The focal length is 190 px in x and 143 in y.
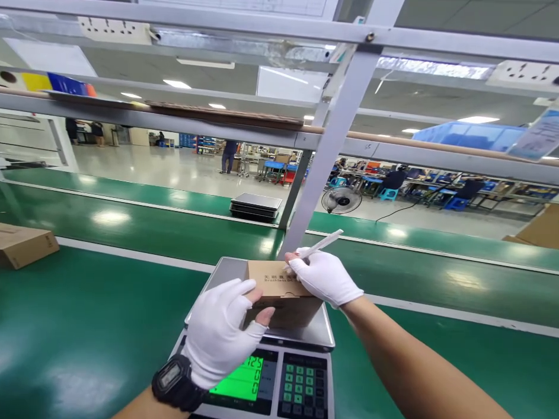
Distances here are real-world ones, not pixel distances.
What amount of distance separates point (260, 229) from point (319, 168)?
0.699 metres

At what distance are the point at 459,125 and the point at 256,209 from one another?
0.800 metres

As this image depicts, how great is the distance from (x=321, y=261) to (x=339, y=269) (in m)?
0.030

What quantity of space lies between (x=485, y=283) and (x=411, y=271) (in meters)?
0.300

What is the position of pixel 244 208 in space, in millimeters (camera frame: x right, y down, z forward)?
(-195, -8, 1020)

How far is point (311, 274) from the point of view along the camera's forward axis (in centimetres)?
27.6

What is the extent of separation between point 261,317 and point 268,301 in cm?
3.4

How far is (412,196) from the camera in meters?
7.745

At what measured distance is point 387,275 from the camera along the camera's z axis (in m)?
0.798

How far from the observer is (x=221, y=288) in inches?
10.76

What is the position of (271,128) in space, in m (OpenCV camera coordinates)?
(-0.018, -0.225, 0.392)

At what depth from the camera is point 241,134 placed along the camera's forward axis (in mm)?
406

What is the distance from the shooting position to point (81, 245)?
0.561 m

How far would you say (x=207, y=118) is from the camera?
0.389m

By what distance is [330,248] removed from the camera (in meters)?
0.877

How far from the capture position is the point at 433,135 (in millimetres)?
475

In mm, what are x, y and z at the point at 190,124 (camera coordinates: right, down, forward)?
(-201, -251, 400)
